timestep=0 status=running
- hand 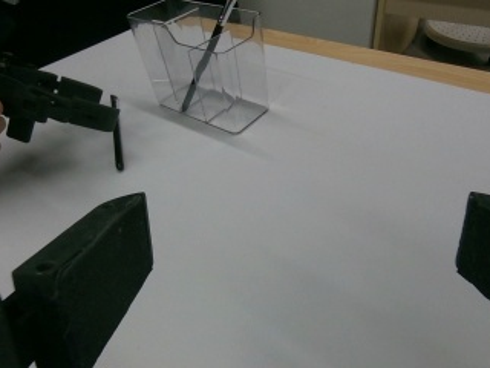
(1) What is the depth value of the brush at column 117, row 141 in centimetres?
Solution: 35.1cm
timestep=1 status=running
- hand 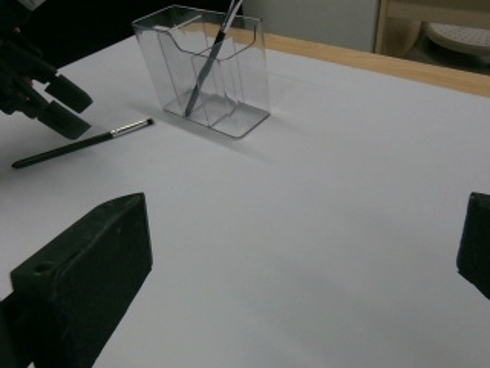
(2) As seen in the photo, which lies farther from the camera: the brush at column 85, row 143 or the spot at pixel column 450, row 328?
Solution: The brush at column 85, row 143
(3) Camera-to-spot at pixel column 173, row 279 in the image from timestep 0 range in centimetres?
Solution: 23.2cm
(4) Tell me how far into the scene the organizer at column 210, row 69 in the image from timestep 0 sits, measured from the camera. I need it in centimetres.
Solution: 29.9cm
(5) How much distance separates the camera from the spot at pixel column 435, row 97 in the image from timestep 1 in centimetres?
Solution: 35.5cm
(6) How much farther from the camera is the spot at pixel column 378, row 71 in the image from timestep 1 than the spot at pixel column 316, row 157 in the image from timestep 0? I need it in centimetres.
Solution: 14.6cm
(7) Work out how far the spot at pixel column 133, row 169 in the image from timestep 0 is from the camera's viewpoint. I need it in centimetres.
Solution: 32.4cm
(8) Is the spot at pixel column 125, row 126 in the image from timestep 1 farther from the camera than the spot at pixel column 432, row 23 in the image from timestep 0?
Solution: No
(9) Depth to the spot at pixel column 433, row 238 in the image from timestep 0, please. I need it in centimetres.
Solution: 22.4cm
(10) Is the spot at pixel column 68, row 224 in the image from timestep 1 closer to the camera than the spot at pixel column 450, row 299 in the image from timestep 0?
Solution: No
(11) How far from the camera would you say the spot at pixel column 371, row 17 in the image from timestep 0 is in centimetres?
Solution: 132.8cm
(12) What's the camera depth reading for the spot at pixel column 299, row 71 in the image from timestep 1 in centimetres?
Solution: 43.9cm
